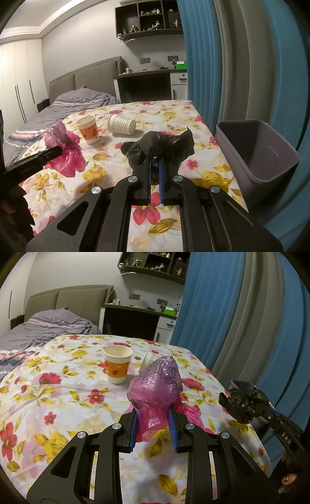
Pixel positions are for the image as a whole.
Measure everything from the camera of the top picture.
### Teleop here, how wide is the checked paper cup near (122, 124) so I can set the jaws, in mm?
Roughly 59 mm.

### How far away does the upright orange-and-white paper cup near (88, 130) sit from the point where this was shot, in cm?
It's roughly 32.6 cm from the lens.

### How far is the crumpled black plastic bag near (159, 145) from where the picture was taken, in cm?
The depth is 12.3 cm.

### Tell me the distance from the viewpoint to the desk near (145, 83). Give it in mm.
Around 1652 mm.

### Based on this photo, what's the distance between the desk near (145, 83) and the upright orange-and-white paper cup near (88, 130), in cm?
roughly 147.5 cm

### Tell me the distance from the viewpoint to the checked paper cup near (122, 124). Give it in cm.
Depth: 36.2 cm.

